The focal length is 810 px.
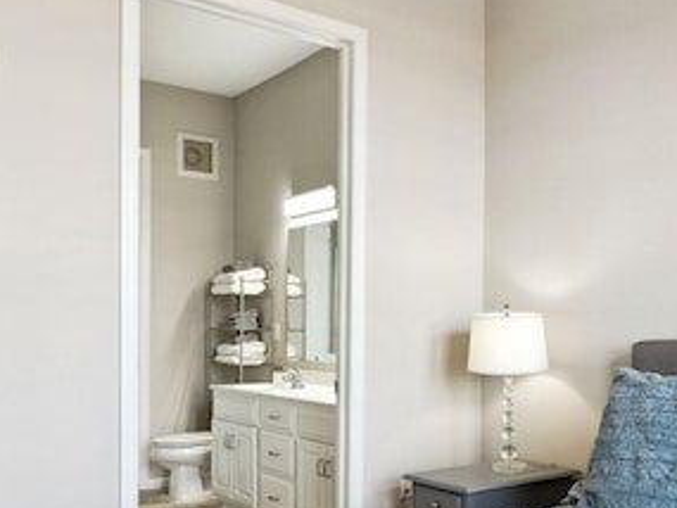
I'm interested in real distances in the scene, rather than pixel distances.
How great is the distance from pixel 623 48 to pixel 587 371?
1.25 meters

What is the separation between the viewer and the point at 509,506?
2872 millimetres

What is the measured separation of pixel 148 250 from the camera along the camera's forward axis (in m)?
5.49

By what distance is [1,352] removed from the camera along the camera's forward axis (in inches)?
104

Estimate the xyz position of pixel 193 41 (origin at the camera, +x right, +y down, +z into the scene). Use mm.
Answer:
(-764, -1144, 4769)

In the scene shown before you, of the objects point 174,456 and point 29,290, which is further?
point 174,456

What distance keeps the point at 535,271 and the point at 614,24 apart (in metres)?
1.01

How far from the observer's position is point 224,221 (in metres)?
5.79

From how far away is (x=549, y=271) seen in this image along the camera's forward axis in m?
3.31

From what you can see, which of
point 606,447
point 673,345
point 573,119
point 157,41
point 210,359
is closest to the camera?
point 606,447

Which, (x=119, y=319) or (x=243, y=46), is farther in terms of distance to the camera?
(x=243, y=46)

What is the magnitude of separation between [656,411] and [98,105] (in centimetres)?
201

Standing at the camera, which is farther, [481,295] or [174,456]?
[174,456]

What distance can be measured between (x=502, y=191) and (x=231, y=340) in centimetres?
260

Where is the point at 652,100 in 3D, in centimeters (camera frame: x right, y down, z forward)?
(115, -56, 292)

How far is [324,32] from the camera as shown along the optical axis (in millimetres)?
3327

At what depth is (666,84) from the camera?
288 cm

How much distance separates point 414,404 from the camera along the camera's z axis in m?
3.47

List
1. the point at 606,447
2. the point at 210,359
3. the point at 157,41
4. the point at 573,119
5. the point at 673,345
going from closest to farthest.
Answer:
the point at 606,447
the point at 673,345
the point at 573,119
the point at 157,41
the point at 210,359

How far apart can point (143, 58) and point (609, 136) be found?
3.03 metres

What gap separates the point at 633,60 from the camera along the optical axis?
3016mm

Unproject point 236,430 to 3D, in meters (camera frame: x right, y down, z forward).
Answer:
(-0.57, 1.01, 4.65)

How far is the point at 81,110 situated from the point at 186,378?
307 cm
